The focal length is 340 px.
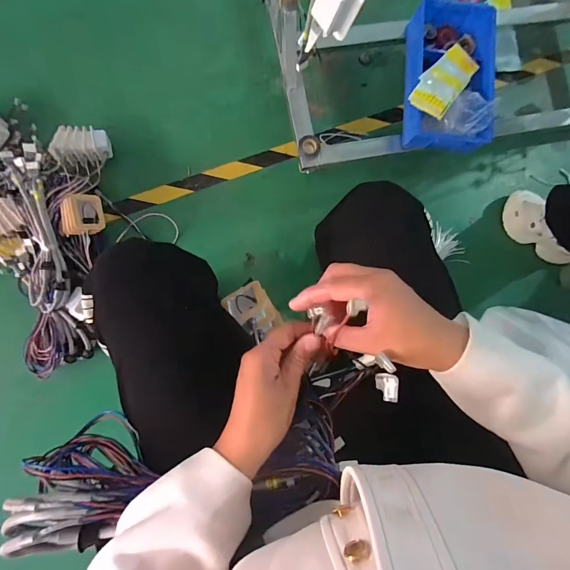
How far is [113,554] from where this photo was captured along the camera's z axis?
10.05 inches

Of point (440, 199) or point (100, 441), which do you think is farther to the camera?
point (440, 199)

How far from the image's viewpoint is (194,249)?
92.0 cm

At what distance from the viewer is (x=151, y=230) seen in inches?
35.68

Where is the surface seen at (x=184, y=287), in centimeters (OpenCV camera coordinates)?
(-12.6, 0.3, 43.0)

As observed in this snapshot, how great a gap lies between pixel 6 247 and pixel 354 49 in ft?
3.503

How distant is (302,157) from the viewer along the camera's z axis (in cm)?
87.6

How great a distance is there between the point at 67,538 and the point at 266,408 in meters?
0.255

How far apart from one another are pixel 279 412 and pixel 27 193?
0.815m

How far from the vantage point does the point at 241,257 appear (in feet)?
3.056

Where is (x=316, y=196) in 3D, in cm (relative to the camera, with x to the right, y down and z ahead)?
(9.0, -25.4, 97.8)

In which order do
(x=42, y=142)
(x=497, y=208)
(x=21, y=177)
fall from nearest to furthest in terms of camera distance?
(x=21, y=177) < (x=42, y=142) < (x=497, y=208)

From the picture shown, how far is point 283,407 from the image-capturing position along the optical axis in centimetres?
28.8

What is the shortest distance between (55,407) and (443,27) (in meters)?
1.645

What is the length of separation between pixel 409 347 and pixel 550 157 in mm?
1186

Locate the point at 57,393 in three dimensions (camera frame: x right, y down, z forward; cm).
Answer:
(-76.8, 36.8, 115.8)

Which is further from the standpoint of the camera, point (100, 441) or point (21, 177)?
point (21, 177)

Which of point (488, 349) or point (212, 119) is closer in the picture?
point (488, 349)

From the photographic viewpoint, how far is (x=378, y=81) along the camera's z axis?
104.7cm

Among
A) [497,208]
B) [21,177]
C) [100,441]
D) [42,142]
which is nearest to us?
[100,441]

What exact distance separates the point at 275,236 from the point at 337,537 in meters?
0.802

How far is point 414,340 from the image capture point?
0.892 ft

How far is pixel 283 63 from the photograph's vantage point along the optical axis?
0.852 metres
